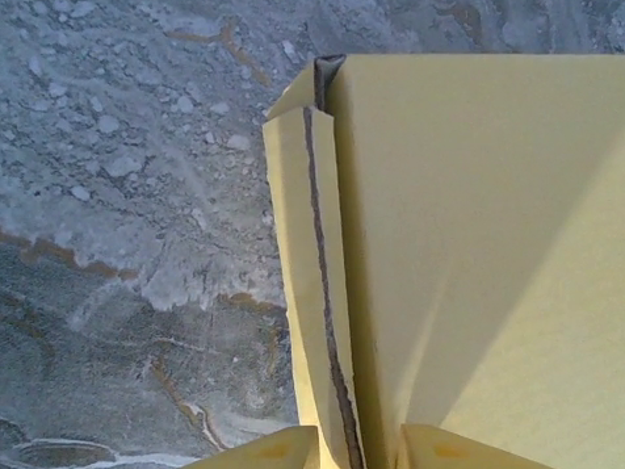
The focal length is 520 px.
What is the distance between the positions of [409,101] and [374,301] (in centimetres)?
3.6

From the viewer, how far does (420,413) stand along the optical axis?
0.093 m

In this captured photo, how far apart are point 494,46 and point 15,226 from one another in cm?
11.8

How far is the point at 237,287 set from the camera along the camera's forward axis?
0.110 metres

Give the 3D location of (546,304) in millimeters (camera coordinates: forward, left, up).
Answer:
(105, -50, -15)

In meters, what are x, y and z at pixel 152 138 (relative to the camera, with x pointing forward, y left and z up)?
(0.101, 0.030, 0.018)

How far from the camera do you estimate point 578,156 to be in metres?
0.108

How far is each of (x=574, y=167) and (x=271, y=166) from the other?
65mm

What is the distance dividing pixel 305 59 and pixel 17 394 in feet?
0.282

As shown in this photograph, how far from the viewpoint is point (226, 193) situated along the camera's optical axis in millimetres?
108

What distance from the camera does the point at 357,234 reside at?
0.089 metres

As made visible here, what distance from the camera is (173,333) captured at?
0.106 metres

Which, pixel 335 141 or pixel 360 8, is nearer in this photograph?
pixel 335 141

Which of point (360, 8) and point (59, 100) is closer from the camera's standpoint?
point (59, 100)

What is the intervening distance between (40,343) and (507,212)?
92 millimetres

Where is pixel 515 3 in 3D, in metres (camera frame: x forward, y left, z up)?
(0.136, -0.054, 0.062)

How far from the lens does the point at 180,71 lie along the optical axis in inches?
4.04

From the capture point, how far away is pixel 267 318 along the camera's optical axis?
4.49 inches

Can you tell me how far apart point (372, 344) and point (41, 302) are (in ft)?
0.197

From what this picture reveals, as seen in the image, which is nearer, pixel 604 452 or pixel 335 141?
pixel 335 141

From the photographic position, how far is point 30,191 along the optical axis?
0.094 meters
